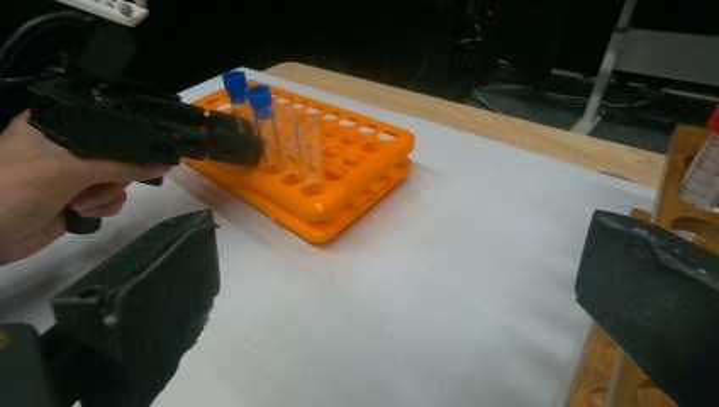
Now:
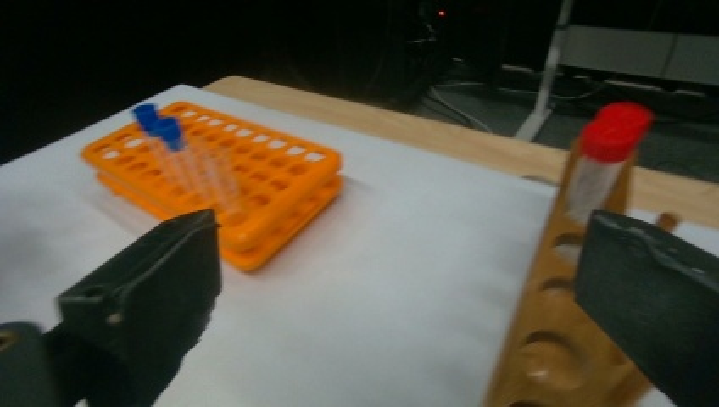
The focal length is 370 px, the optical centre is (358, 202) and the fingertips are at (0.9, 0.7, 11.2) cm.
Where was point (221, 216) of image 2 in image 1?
[297, 186]
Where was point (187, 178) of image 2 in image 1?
[270, 147]
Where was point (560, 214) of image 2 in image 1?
[674, 197]
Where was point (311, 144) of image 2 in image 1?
[384, 124]
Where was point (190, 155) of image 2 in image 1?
[278, 122]
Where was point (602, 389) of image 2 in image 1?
out of view
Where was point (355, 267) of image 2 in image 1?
[425, 247]
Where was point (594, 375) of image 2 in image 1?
out of view
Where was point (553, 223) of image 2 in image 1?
[666, 206]
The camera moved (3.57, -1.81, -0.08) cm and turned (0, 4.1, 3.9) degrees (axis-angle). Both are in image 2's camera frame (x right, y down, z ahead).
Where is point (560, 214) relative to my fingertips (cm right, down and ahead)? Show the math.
Same point in image 1: (674, 197)
Lens distortion: small
Without the rotation = (674, 197) rotated by (0, -4.1, -3.9) degrees = (630, 178)
Disparity in x = 630 − 560 = 70 px
Pixels from centre = 630 − 358 = 272 px
Depth = (focal length × move right − pixels from centre × move ahead) ÷ disparity = (370 × 3.57 − 272 × (-0.08)) ÷ 70 = (1320.9 − (-21.76)) ÷ 70 = 1342.66 ÷ 70 = 19.2 cm
Right of the camera = (x − centre x) × depth ÷ focal length = (560 − 358) × 19.2 ÷ 370 = 10.5 cm
Down from the camera = (y − centre y) × depth ÷ focal length = (214 − 202) × 19.2 ÷ 370 = 0.6 cm
Offset = (right, down, depth) − fingertips = (10.5, 0.6, 19.2) − (0.9, 0.7, 11.2) = (9.6, -0.1, 8.0) cm
If I closed now, would that point be between the fingertips? no
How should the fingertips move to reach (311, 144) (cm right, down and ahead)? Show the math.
Same point in image 1: (384, 124)
Lens distortion: small
Without the rotation = (384, 124) rotated by (0, -4.1, -3.9) degrees = (352, 123)
Disparity in x = 352 − 311 = 41 px
Pixels from centre = 352 − 358 = -6 px
Depth = (focal length × move right − pixels from centre × move ahead) ÷ disparity = (370 × 3.57 − (-6) × (-0.08)) ÷ 41 = (1320.9 − 0.48) ÷ 41 = 1320.42 ÷ 41 = 32.2 cm
Right of the camera = (x − centre x) × depth ÷ focal length = (311 − 358) × 32.2 ÷ 370 = -4.1 cm
Down from the camera = (y − centre y) × depth ÷ focal length = (144 − 202) × 32.2 ÷ 370 = -5.0 cm
Offset = (right, down, depth) − fingertips = (-4.1, -5.0, 32.2) − (0.9, 0.7, 11.2) = (-5.0, -5.7, 21.0) cm
If I closed now, would that point be between the fingertips? no
